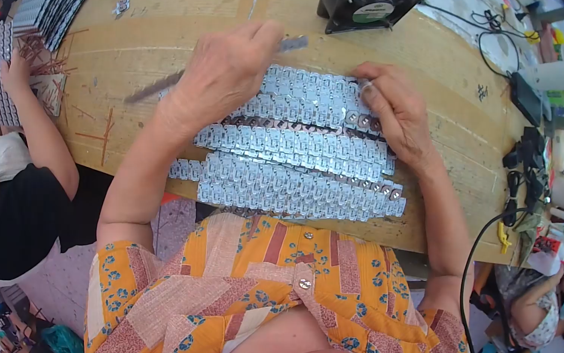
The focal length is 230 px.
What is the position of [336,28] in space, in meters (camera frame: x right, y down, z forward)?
(0.081, -0.206, 0.269)

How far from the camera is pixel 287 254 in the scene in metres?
0.264

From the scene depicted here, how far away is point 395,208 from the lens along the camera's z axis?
316mm

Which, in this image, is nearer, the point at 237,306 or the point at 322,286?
the point at 237,306

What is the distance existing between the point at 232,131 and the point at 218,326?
21.8cm

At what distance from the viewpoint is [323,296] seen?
0.208 m

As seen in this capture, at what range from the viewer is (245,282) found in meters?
0.214

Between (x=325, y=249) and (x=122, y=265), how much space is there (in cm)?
25.0

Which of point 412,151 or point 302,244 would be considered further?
point 302,244

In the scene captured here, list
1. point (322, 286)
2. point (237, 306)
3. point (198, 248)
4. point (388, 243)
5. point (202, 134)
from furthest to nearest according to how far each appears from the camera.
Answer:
point (388, 243) → point (202, 134) → point (198, 248) → point (322, 286) → point (237, 306)

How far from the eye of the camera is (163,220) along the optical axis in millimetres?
1141

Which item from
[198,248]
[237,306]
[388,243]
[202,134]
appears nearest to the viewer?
[237,306]

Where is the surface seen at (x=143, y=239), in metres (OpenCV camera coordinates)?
(-0.203, 0.093, 0.290)

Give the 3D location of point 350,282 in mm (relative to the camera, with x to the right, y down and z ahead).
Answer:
(77, 113, 225)

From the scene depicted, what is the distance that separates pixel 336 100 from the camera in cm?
28.6

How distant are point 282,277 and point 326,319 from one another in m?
0.072

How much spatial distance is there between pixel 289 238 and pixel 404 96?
221 mm

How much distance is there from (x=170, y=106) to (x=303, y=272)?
0.218 metres

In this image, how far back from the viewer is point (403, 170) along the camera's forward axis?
321mm

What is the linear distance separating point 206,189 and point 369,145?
0.765 feet

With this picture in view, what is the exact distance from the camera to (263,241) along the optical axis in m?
0.265

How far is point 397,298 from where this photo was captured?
0.217 m
